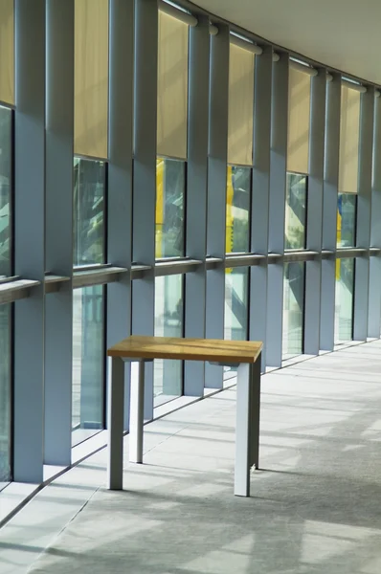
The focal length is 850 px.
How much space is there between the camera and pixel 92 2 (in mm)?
7027

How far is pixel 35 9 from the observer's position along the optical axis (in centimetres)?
561

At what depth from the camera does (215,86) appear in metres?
9.36

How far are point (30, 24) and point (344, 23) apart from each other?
15.2 feet

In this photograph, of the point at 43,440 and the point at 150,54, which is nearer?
the point at 43,440

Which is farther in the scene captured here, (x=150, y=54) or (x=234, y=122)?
(x=234, y=122)

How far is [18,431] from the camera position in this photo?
5812 millimetres

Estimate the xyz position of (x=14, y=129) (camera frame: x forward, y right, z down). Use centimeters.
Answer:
(570, -118, -106)

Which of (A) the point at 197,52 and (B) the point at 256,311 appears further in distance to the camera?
(B) the point at 256,311

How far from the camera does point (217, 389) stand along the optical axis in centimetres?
964

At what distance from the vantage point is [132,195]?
7758 millimetres

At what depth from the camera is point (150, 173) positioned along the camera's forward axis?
25.7 ft

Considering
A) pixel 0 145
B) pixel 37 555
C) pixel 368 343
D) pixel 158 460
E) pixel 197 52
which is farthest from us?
pixel 368 343

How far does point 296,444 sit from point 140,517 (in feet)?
7.55

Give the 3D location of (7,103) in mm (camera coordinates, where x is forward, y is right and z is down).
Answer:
(5492, -1184, -1184)

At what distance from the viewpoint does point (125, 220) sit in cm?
738

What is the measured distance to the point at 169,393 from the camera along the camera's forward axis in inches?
354

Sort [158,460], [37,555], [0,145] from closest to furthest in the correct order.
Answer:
[37,555], [0,145], [158,460]

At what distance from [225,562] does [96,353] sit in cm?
311

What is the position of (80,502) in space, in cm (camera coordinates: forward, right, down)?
(559, -72, 142)

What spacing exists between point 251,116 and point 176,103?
202 centimetres

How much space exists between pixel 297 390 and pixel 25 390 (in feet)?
15.1

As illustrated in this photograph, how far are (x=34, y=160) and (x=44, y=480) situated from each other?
2.22 m
